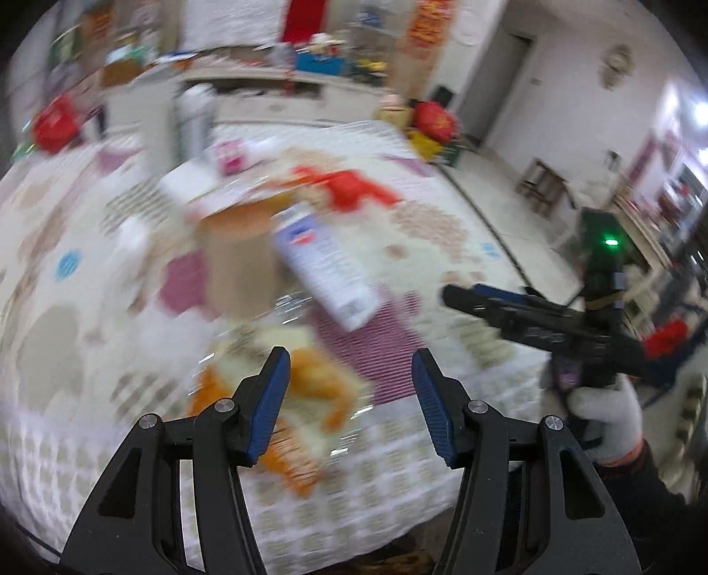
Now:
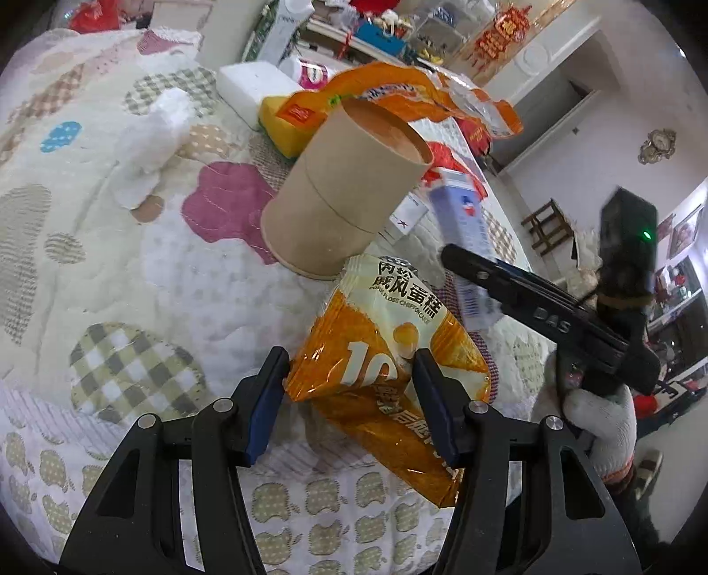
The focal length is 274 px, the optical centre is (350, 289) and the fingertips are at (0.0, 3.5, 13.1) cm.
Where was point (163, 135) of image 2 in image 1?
[132, 256]
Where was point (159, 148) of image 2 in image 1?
[132, 265]
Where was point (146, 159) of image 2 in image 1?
[127, 274]
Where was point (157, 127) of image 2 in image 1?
[126, 251]
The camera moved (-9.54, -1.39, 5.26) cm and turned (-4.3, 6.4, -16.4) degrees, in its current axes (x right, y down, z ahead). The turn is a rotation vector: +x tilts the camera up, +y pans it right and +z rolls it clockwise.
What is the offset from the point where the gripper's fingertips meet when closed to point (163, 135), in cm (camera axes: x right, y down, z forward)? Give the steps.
In image 1: (132, 256)
Lens distortion: too large to triangulate
Depth by eye: about 12.0 cm
Right of the camera: about -11.7 cm
Down from the camera: about -9.6 cm
From the fingertips = (right, down, depth) - fingertips = (-11.7, -9.6, 12.0) - (0.0, 3.5, 13.1) = (-11.7, -13.1, -1.1) cm
If I closed now, would that point be between the fingertips? no
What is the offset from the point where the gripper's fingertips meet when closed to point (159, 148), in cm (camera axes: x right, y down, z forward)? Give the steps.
In image 1: (132, 265)
Lens distortion: too large to triangulate
Depth by eye: about 12.2 cm
Right of the camera: about -11.9 cm
Down from the camera: about -8.8 cm
From the fingertips = (right, down, depth) - fingertips = (-11.9, -8.8, 12.2) - (0.0, 3.5, 13.1) = (-11.9, -12.3, -0.9) cm
If I closed now, would that point be between the fingertips? no
